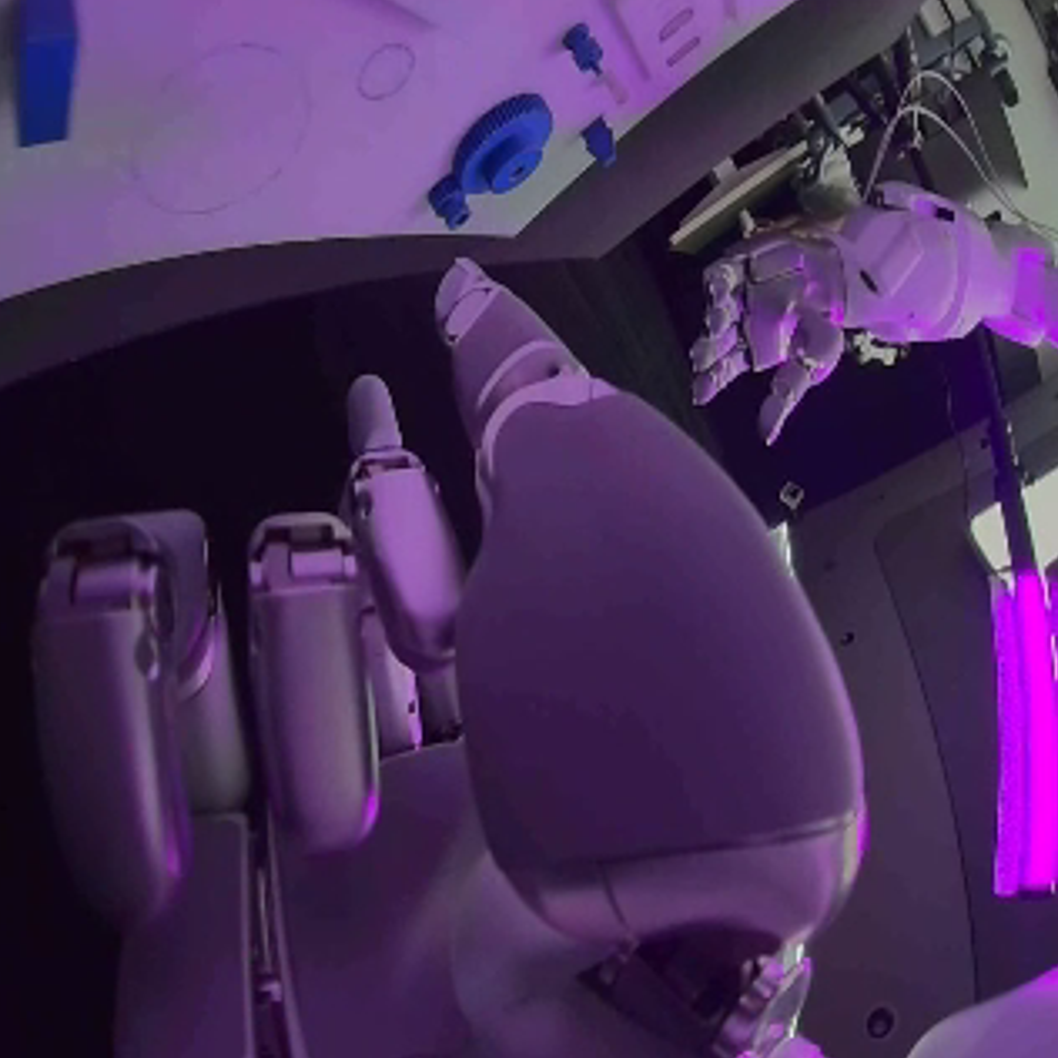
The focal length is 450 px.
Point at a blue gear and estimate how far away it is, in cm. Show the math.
Location: (507, 142)
Edges: (462, 188), (545, 105)
Size in the image = √((545 - 462)² + (188 - 105)²) = 117 px
Actual size ≈ 5.9 cm
Distance from the camera = focal length × actual size / size in the image = 450 × 5.9 / 117 = 22.7 cm
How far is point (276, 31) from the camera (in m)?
0.10
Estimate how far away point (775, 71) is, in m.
0.34
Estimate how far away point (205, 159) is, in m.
0.12
